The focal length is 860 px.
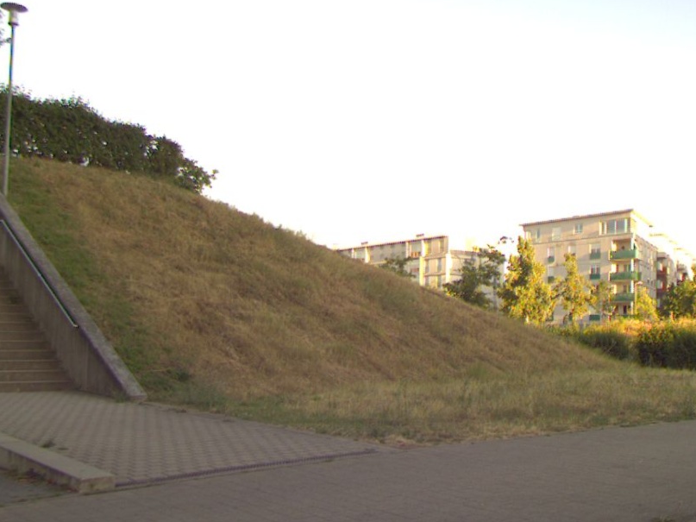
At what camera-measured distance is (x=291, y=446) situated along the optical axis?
8.74 m

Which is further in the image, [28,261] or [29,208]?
[29,208]

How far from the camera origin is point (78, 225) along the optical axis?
63.0 feet

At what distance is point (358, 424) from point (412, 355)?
9002 mm

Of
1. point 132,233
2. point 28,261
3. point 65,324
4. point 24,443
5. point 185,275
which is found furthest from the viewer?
point 132,233

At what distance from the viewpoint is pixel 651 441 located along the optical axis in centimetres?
960

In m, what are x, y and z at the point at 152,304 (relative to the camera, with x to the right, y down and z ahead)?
(-3.83, 0.82, 16.83)

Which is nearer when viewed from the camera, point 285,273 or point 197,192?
point 285,273

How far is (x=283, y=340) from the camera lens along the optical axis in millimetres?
17517

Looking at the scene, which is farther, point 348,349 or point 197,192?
point 197,192

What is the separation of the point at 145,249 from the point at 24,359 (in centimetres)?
529

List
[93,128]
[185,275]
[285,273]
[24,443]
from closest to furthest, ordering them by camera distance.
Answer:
1. [24,443]
2. [185,275]
3. [285,273]
4. [93,128]

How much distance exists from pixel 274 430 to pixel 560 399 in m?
5.63

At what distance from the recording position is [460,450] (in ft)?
28.4

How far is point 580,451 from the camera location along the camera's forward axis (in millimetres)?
8674

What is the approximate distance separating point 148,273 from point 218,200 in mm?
7607

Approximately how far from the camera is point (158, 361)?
14603 millimetres

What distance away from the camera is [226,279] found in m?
19.9

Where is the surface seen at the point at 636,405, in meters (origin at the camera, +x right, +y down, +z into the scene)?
(4.42, 2.14, 12.90)

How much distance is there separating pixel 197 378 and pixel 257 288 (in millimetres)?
5769

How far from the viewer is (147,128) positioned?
83.5ft

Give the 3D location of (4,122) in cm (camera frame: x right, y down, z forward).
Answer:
(-875, -336, 2232)

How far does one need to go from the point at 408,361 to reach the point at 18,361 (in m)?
8.22
